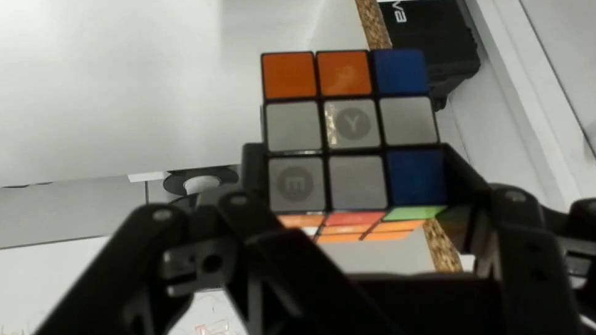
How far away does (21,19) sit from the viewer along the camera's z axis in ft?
0.81

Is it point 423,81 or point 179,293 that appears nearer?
point 179,293

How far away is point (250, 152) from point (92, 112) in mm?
244

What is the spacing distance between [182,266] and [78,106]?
272 mm

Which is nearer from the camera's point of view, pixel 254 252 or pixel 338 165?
pixel 254 252

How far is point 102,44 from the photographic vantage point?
0.27 meters

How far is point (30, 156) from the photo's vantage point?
0.39 meters

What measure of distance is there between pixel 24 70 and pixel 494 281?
11.91 inches

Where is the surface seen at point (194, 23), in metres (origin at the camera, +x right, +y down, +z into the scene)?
(-0.064, -0.088, 0.272)

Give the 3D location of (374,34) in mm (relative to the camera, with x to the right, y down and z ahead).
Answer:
(37, -64, 219)

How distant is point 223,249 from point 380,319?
0.05m

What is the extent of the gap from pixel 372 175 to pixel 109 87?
24.1 centimetres

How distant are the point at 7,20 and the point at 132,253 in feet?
0.72

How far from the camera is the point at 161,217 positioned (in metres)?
0.11

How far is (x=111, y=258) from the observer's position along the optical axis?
9.6 cm

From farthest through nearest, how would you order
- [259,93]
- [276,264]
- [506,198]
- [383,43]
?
[259,93] → [383,43] → [506,198] → [276,264]

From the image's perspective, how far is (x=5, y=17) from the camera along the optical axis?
24.3cm

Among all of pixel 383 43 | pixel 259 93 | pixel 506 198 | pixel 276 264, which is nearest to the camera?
pixel 276 264

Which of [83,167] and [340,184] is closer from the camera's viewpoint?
[340,184]

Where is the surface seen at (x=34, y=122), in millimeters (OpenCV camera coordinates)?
(-204, -35, 342)

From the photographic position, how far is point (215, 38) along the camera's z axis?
11.30 inches

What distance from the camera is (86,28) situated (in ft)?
0.85

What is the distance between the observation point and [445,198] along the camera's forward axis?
14.6 centimetres
